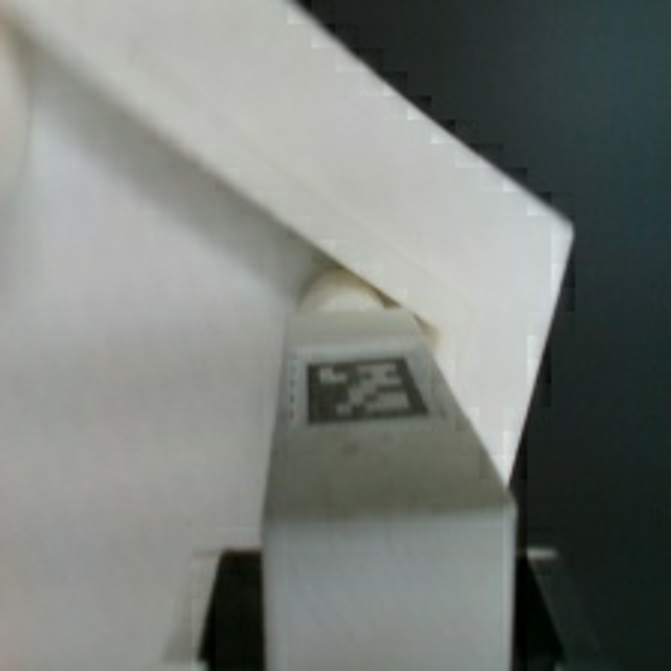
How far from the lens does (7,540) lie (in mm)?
150

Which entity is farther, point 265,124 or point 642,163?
point 642,163

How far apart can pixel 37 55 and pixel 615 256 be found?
17.7 cm

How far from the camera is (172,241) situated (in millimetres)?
141

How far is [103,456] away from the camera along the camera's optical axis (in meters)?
0.148

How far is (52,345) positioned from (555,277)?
0.145m

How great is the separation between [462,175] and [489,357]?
0.029 m

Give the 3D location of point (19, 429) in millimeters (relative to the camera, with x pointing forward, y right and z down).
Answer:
(146, -99, 17)

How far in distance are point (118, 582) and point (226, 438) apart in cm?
4.5

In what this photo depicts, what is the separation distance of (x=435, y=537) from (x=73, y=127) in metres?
0.125

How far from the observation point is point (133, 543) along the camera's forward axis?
0.500ft

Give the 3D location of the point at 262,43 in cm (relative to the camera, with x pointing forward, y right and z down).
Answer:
(11.2, -1.9, -3.8)

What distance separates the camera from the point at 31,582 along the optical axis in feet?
0.499

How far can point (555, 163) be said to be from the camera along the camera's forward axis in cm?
14.7

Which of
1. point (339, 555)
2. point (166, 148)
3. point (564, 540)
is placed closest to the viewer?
point (339, 555)

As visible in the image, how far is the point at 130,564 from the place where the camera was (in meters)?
0.153

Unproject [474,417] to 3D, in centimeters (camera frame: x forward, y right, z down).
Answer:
(12.8, 3.6, 1.3)

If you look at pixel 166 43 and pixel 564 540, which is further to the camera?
pixel 564 540

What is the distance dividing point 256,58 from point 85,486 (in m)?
0.095

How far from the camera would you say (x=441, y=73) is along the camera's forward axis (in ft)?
0.464

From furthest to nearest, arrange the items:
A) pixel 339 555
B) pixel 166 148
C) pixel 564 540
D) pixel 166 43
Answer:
1. pixel 564 540
2. pixel 166 148
3. pixel 166 43
4. pixel 339 555

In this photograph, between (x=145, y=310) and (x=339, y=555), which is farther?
(x=145, y=310)

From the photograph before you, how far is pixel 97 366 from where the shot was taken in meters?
0.145
